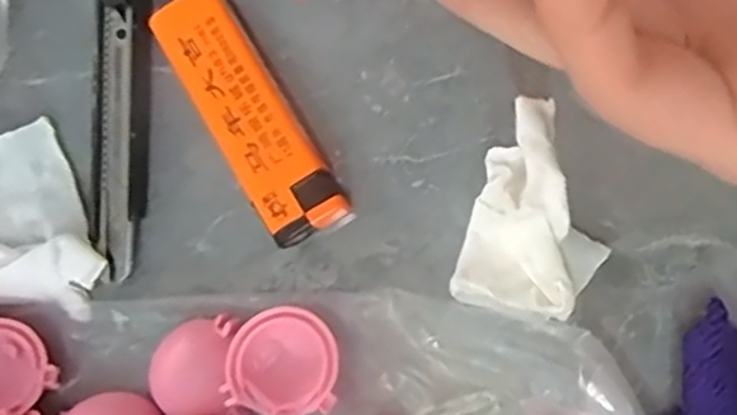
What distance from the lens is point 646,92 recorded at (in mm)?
136

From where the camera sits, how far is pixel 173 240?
0.767 ft

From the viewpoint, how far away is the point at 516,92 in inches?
8.57

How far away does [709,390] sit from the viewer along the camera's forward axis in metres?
0.188

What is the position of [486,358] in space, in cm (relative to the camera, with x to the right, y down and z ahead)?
(3.2, 4.0, 20.0)

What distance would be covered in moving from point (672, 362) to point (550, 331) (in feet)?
0.118

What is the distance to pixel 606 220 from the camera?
21.0 centimetres

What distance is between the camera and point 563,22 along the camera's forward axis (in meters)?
0.128

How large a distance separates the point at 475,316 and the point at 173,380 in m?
0.085

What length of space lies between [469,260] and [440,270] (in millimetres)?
10

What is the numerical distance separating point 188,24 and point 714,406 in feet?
0.588

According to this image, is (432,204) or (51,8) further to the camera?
(51,8)

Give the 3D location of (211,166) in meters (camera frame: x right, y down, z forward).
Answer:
(-0.046, -0.013, 0.236)

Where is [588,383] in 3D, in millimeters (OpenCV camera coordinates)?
(54, 42, 179)

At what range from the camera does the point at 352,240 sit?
0.735 feet

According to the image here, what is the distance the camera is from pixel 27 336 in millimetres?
231

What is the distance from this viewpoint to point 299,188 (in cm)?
21.5

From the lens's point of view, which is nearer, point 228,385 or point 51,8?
point 228,385

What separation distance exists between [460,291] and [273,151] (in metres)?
0.066

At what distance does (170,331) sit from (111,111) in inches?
2.67

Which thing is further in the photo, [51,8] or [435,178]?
[51,8]
